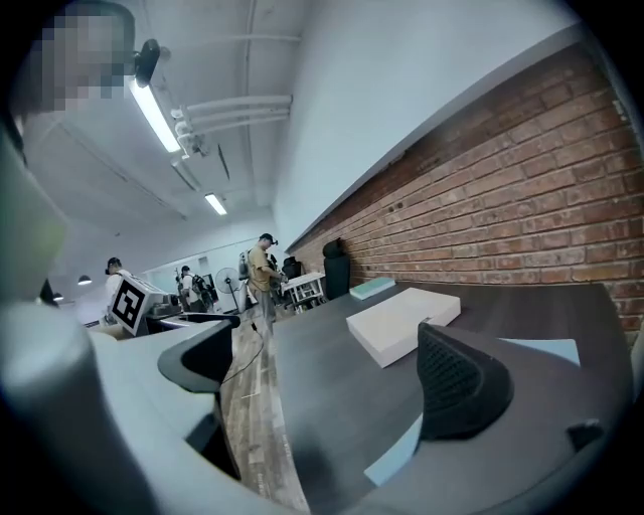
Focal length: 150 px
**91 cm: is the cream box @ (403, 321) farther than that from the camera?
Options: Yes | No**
No

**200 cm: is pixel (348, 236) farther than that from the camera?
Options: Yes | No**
No

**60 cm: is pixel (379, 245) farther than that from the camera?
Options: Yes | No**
Yes

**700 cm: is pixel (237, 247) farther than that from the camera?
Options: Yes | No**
No

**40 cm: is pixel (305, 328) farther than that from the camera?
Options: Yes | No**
Yes

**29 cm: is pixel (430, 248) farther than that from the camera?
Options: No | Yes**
Yes

